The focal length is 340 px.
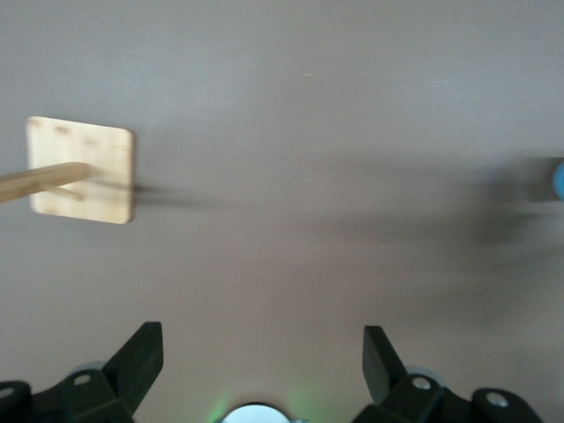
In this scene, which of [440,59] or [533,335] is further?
[533,335]

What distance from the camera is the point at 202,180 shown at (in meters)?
0.578

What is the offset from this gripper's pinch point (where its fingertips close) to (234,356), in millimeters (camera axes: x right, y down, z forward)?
(-87, 214, 502)

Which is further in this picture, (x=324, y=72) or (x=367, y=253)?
(x=367, y=253)

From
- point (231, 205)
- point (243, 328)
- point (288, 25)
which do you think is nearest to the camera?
point (288, 25)

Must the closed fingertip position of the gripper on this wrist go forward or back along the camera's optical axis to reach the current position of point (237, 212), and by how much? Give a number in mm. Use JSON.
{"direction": "forward", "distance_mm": 428}

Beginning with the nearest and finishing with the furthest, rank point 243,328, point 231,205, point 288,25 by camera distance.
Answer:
point 288,25, point 231,205, point 243,328

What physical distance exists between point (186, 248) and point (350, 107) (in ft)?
1.211

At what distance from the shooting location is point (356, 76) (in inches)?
21.18

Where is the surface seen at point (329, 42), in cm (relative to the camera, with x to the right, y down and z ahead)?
(6.9, -26.7, 52.5)

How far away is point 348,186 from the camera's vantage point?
1.912 ft

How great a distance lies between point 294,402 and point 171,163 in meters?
0.529

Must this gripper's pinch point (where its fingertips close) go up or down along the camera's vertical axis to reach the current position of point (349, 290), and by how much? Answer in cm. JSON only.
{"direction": "down", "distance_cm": 7.7}

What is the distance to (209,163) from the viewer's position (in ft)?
1.873

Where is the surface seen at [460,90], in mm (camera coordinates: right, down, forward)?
(282, -201, 545)

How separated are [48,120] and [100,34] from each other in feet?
0.524

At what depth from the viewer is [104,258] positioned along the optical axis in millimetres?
612

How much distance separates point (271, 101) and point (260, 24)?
0.115 metres

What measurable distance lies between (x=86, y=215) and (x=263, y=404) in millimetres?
502

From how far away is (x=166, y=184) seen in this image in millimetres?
579

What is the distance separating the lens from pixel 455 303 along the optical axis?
2.104 ft

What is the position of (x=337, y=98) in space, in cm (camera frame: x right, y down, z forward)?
(8.5, -18.8, 54.6)

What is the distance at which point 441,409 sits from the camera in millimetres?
99

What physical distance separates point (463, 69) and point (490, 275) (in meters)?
0.368

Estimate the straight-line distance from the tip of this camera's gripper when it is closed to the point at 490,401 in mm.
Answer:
97

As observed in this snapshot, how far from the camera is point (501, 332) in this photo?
65.9 centimetres

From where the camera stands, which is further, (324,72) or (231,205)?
(231,205)
